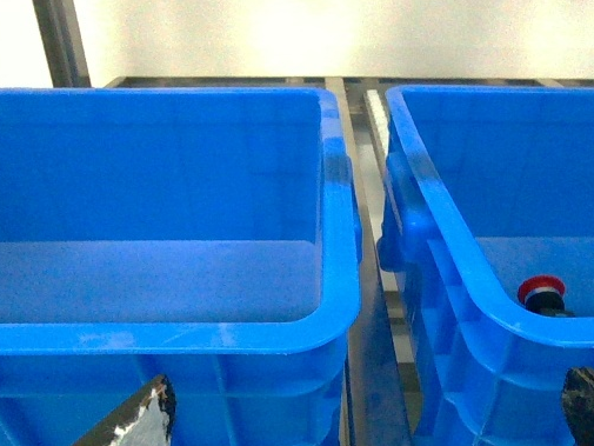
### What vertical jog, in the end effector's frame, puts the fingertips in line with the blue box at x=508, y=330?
down by 2.9 centimetres

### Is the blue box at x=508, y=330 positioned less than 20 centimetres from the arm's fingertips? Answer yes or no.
yes

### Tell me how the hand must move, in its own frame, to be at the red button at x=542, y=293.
right by 16.7 centimetres, down by 13.9 centimetres, forward by 26.3 centimetres

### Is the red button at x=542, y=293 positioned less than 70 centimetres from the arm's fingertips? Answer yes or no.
yes

